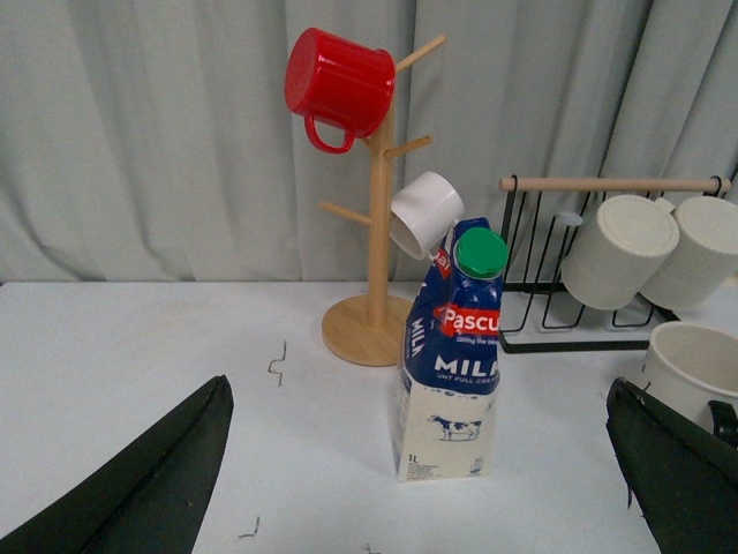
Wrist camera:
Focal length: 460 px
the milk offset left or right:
Right 4.4 centimetres.
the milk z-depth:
28.9 centimetres.
